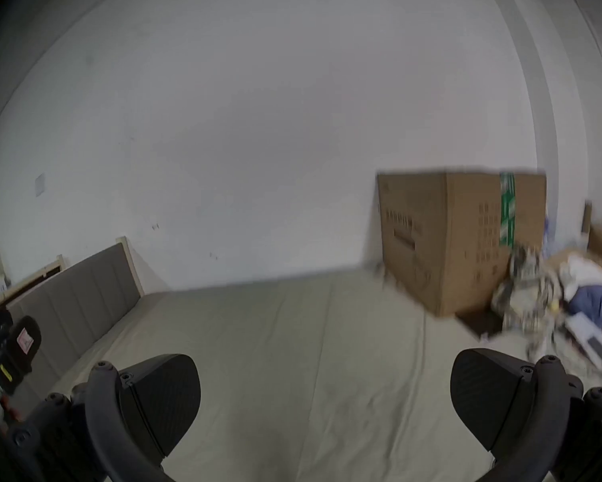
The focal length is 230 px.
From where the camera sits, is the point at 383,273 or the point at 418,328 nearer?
the point at 418,328

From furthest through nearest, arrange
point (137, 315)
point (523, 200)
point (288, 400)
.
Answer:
point (137, 315)
point (523, 200)
point (288, 400)

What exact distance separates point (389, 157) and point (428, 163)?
9.42 inches

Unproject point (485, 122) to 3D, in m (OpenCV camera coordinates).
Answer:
(1.141, -0.769, 0.982)

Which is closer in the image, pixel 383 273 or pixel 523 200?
pixel 523 200

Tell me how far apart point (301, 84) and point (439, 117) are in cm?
78.6

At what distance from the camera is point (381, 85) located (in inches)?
38.15

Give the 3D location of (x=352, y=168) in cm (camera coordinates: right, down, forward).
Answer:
(25.4, -36.8, 109.4)

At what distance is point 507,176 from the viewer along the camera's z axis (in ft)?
1.64

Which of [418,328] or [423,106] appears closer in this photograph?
[418,328]

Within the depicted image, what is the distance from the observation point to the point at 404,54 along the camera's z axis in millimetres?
907

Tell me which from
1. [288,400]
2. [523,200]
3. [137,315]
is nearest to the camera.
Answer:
[288,400]

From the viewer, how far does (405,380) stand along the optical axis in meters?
0.45

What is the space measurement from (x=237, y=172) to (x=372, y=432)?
115.5 cm

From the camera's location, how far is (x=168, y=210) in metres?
1.14

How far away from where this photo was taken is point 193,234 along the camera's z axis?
1179 millimetres

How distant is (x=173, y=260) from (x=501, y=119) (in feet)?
7.52

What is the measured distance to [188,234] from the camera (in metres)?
1.18

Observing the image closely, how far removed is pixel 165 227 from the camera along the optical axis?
116.7 centimetres

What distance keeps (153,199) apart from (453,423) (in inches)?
61.15

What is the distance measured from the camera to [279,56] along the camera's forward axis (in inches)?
36.95

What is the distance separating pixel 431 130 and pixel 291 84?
2.612 ft

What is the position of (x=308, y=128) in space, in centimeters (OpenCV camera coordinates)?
(2.5, -55.7, 104.4)
